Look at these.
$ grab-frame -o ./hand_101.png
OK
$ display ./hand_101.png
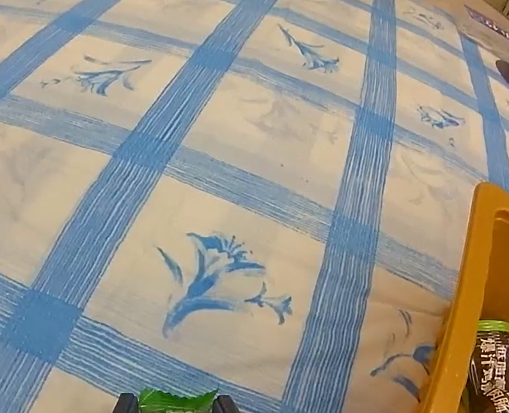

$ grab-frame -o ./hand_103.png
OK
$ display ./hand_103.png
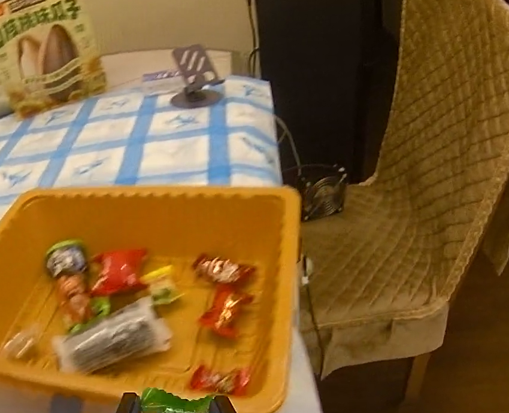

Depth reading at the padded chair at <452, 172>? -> Approx. 773 mm
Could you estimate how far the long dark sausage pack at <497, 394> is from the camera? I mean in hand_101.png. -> Approx. 182 mm
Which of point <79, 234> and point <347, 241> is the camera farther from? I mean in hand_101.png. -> Point <347, 241>
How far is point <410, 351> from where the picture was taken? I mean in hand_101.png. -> Approx. 206 mm
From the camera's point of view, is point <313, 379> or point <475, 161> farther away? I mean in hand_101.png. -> Point <475, 161>
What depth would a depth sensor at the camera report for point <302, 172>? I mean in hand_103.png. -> Approx. 990 mm
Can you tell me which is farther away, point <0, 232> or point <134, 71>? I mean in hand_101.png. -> Point <134, 71>
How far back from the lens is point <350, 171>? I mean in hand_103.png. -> Approx. 1311 mm
